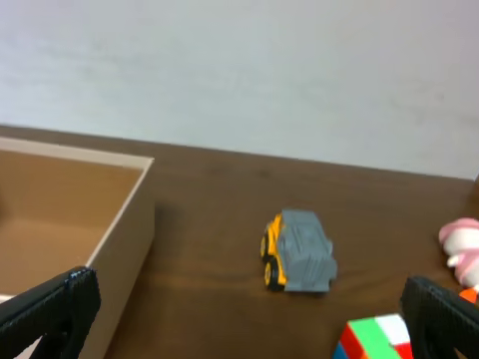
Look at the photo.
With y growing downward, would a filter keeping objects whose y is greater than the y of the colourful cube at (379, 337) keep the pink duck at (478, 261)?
no
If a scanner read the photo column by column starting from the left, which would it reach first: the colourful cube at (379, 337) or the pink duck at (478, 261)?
the colourful cube
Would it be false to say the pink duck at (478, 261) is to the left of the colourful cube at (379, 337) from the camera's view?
yes
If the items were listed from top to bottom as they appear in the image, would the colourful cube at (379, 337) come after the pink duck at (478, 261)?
yes
